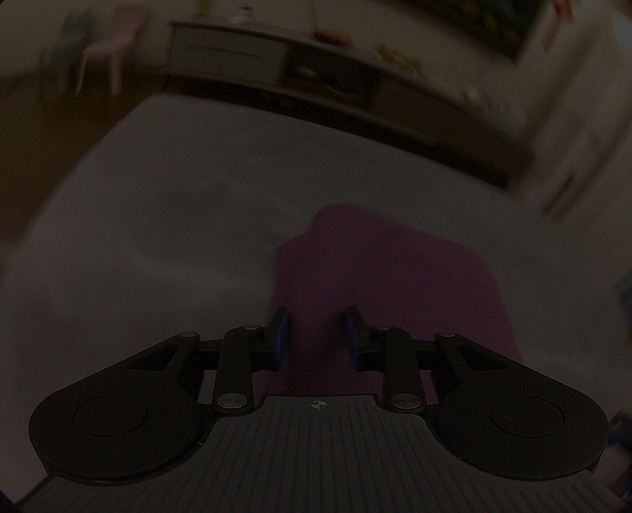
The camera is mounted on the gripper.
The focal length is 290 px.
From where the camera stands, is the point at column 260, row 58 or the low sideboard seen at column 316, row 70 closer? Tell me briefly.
The point at column 260, row 58.
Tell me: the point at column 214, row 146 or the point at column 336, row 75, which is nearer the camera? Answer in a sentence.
I'd say the point at column 214, row 146.
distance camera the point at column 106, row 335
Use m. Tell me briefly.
Estimated at 0.18 metres.
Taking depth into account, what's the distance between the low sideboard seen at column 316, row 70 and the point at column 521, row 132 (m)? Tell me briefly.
Just about 1.56 metres.
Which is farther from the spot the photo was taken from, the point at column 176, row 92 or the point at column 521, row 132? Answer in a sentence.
The point at column 521, row 132 is the farther one.
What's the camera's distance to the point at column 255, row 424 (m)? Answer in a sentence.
It's 0.06 metres away.
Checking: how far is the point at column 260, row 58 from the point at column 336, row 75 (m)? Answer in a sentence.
My estimate is 0.50 metres.
